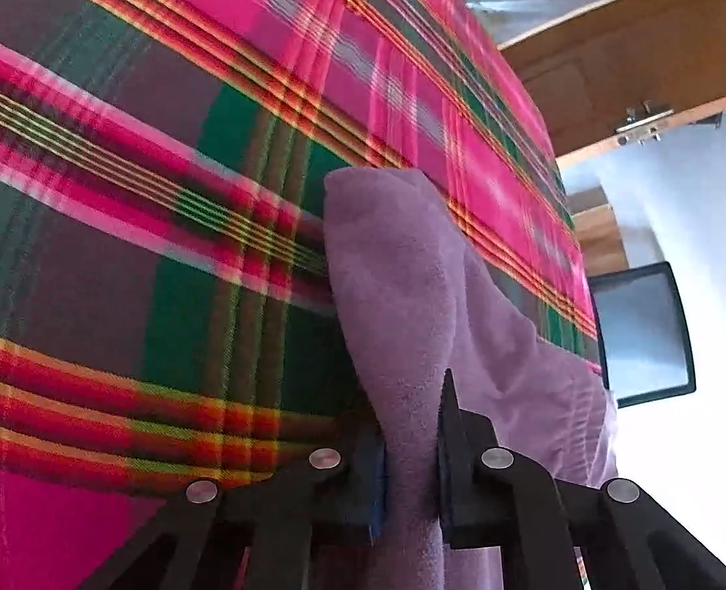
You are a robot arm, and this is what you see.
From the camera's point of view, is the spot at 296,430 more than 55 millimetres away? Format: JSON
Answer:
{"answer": true}
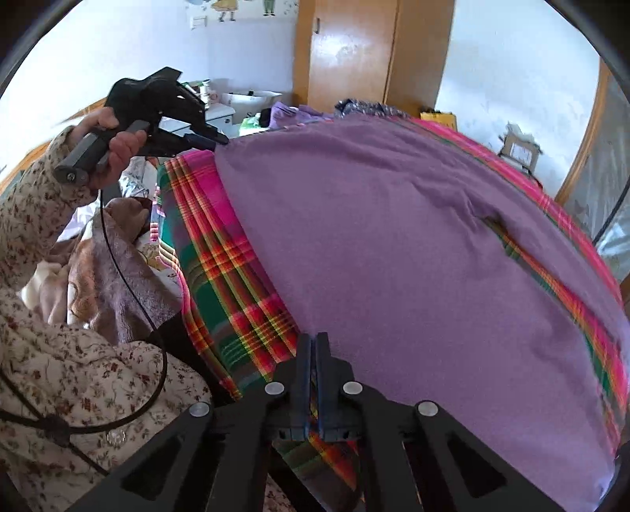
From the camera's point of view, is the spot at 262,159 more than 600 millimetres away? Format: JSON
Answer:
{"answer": false}
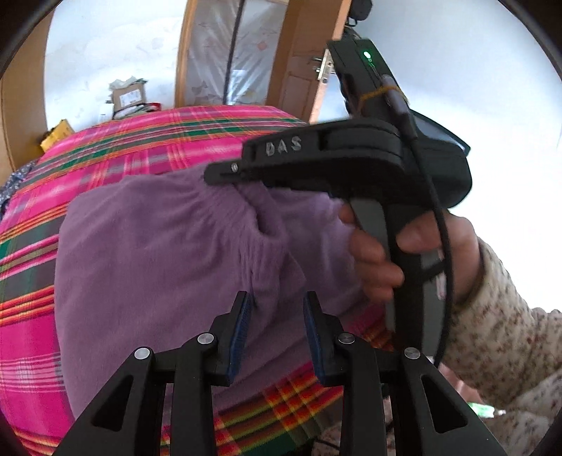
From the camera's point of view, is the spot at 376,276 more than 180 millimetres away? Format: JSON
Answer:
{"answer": false}
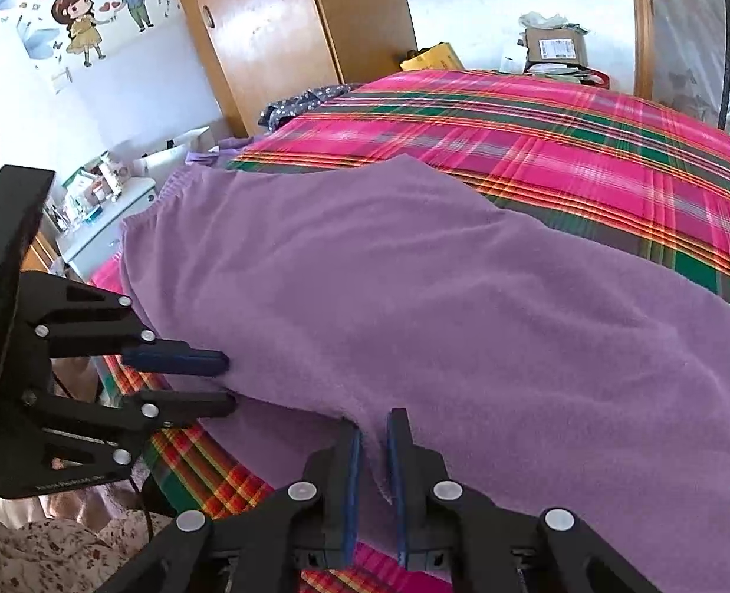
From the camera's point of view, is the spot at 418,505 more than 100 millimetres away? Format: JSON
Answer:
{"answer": false}
